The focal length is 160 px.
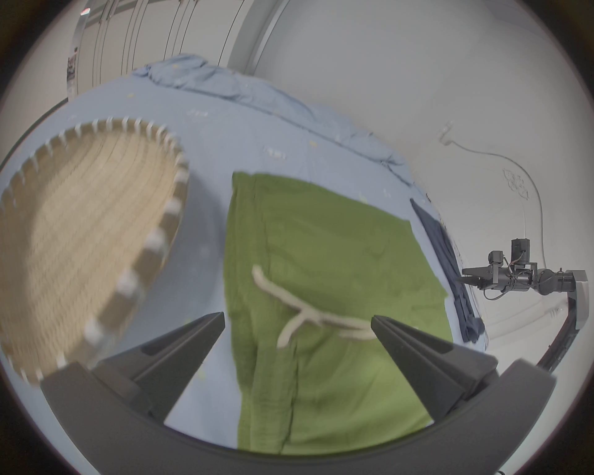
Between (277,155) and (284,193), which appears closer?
(284,193)

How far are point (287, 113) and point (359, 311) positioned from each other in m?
0.617

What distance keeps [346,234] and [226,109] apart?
457 millimetres

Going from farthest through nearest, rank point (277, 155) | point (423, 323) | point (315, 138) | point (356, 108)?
point (356, 108) > point (315, 138) > point (277, 155) > point (423, 323)

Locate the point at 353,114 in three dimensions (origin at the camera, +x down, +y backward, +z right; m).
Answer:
(-1.178, -1.250, 0.528)

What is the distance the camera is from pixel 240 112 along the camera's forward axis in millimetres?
369

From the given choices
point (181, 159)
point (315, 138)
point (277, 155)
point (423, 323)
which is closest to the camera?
point (181, 159)

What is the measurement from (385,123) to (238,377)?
6.521 feet

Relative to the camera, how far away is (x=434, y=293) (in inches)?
11.45

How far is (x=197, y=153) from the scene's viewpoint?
8.49 inches

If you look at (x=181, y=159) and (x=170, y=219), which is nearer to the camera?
(x=170, y=219)

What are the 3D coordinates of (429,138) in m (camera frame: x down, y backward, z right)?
(-0.845, -0.976, 1.121)

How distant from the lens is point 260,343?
10.3 cm

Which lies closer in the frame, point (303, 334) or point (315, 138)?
point (303, 334)

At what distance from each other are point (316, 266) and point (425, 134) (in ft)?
5.531

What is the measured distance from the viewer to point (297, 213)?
8.32 inches

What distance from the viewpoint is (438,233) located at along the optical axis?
1.938ft

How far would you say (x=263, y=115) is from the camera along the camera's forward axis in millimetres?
417

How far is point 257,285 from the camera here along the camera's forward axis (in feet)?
0.432

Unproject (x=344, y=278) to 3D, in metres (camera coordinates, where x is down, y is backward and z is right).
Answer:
(0.048, -0.182, 0.055)

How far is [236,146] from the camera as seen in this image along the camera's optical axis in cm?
26.8

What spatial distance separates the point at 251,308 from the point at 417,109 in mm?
2096

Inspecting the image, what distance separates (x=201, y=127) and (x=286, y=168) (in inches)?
8.01
